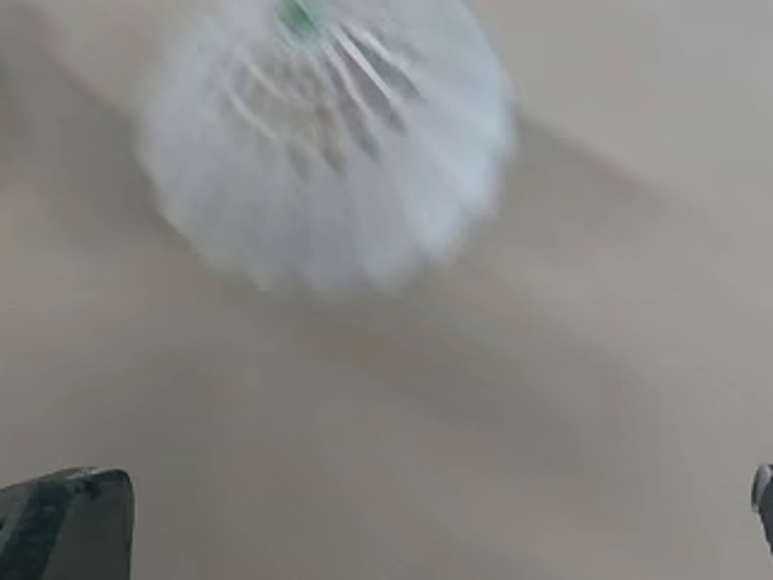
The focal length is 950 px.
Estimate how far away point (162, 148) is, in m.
0.195
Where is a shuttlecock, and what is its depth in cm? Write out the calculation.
Position in the image: (331, 128)
Endpoints: (200, 252), (458, 3)
Span in the image = sqrt((458 - 200)^2 + (252 - 3)^2) = 359 px
True span: about 7.0 cm
Distance = focal length * true span / span in the image = 950 * 7.0 / 359 = 18.5 cm
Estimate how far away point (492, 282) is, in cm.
18.5
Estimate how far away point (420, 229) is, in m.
0.178
